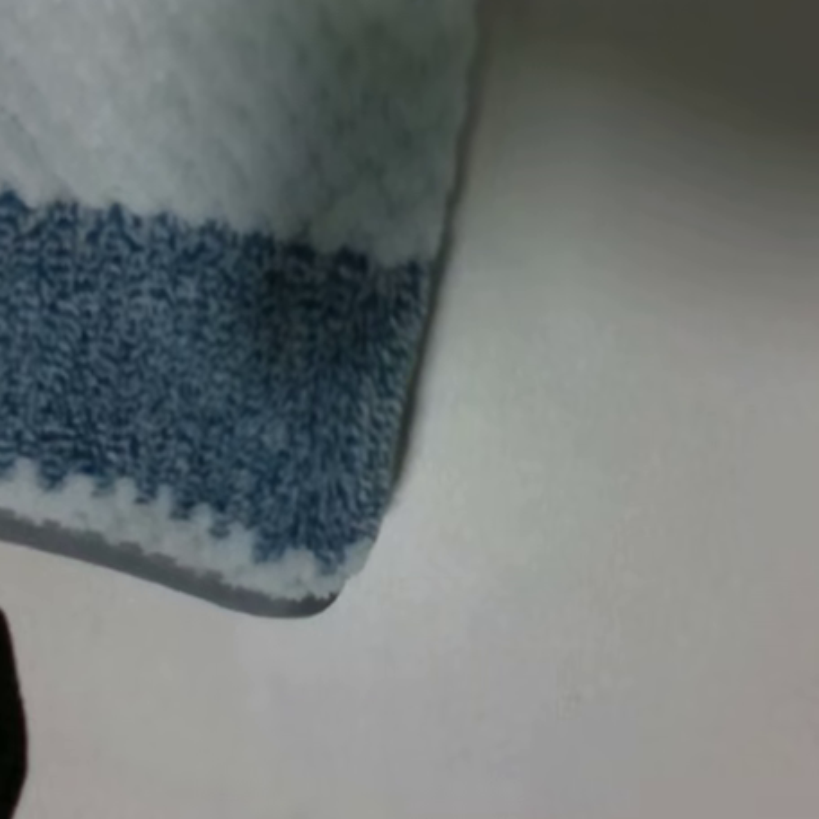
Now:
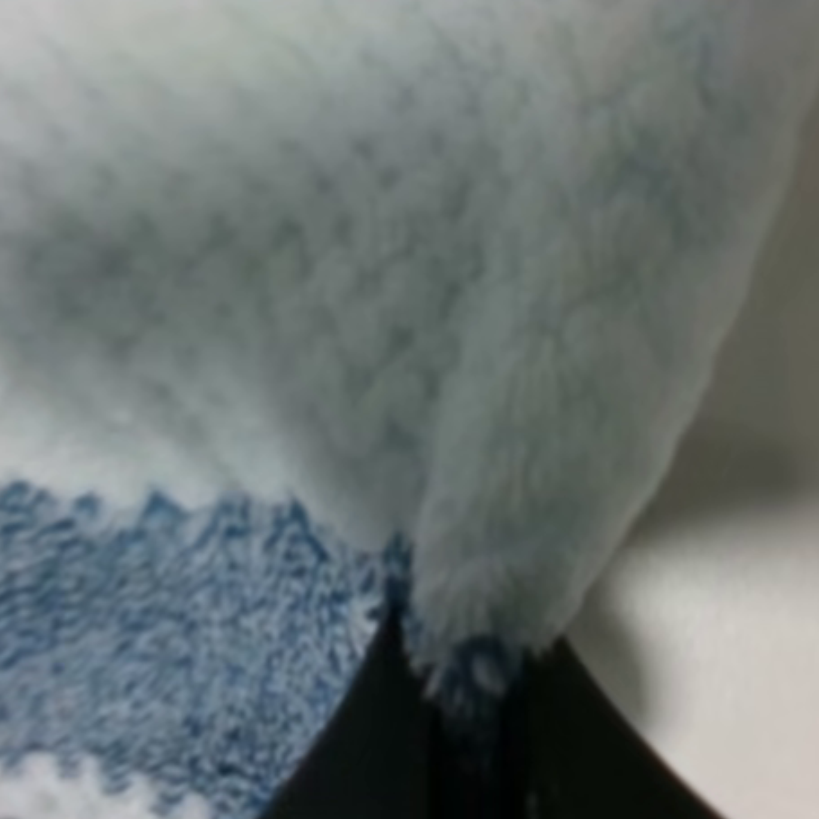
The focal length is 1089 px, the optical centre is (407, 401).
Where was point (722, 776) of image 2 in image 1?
[519, 477]
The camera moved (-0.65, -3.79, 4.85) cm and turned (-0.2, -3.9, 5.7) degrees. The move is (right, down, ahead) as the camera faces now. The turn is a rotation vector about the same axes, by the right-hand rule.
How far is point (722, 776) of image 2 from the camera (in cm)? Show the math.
In image 1: (519, 477)
Lens distortion: small
Corrected for the turn = (519, 477) rotated by (0.2, 3.9, -5.7) degrees = (601, 459)
Shift in y = 459 - 776 = -317 px
Pixels from centre = 459 - 401 = 58 px
Depth = (focal length × move down - pixels from centre × move ahead) / shift = (1089 × (-3.79) - 58 × 4.85) / (-317) = (-4127.31 - 281.3) / (-317) = -4408.61 / (-317) = 13.9 cm
